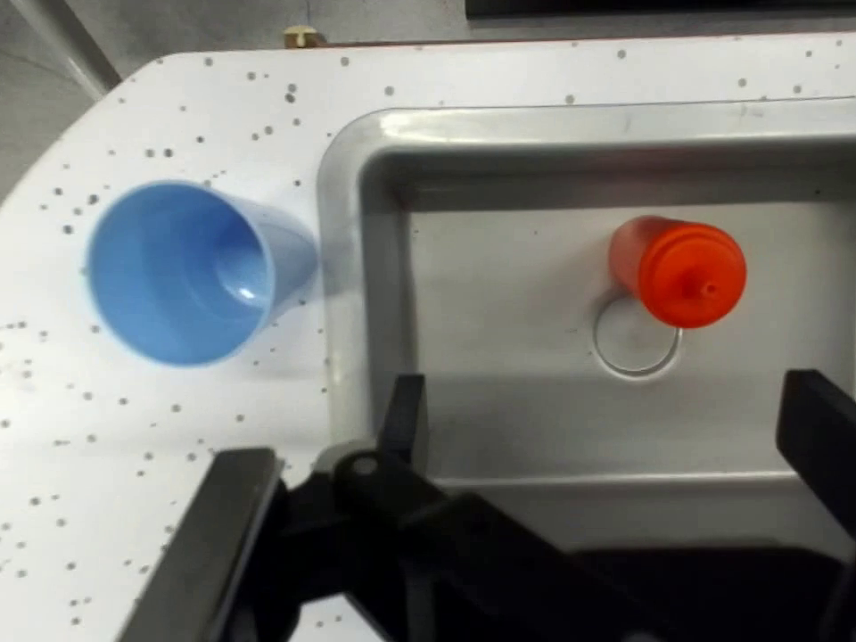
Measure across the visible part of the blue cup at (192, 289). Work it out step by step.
Actual size ≈ 4.9 cm
Edge pixels: (114, 203), (241, 344)
Size in pixels = √((241 − 114)² + (344 − 203)²) = 190 px
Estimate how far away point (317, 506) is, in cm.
10.8
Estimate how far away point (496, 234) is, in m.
0.292
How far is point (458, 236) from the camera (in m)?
0.292
